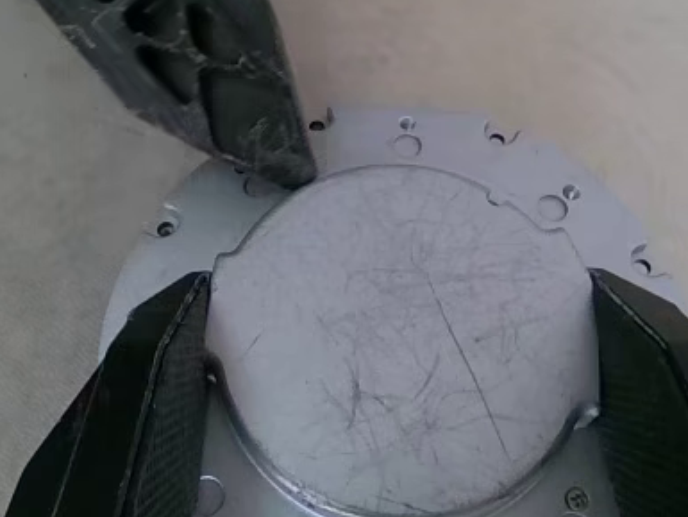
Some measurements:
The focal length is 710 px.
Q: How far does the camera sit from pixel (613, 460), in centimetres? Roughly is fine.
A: 9 cm.
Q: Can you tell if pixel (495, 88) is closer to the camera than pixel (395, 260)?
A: No.
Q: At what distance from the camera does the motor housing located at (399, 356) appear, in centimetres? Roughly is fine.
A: 10 cm.
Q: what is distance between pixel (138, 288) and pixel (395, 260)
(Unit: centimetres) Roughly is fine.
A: 4 cm.
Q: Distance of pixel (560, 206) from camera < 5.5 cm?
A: No.
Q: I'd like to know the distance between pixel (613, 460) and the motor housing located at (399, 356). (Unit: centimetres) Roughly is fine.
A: 3 cm.
